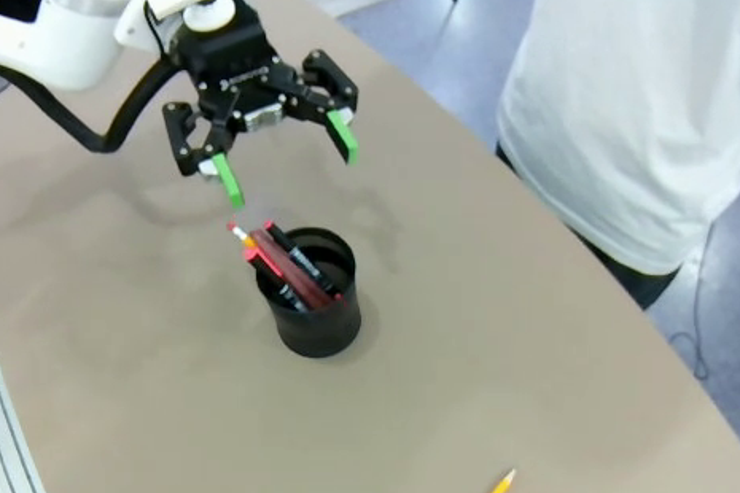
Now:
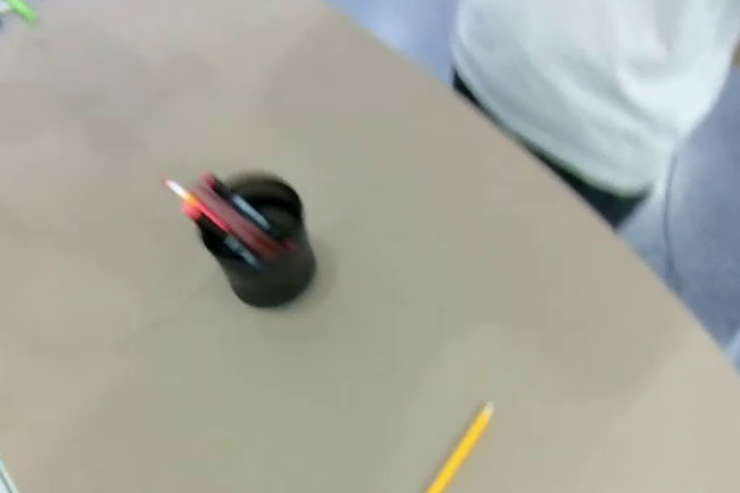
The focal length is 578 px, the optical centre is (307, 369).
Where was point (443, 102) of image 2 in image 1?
[495, 178]
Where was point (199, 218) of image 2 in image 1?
[257, 262]
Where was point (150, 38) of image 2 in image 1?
hidden
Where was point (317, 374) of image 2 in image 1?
[352, 424]
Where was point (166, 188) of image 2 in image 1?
[231, 233]
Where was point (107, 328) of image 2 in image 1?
[156, 356]
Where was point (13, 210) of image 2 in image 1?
[77, 233]
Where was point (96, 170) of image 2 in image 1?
[161, 206]
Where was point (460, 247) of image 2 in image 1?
[499, 317]
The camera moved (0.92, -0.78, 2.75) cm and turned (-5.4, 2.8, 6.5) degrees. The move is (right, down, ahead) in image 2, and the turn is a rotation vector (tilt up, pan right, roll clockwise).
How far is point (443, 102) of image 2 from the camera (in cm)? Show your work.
Match in image 1: (495, 178)
Lens distortion: too large to triangulate
Depth by eye ≈ 55.8 cm
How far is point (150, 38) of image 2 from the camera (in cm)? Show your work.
Match in image 1: hidden, so can't triangulate
Depth by eye ≈ 63.7 cm
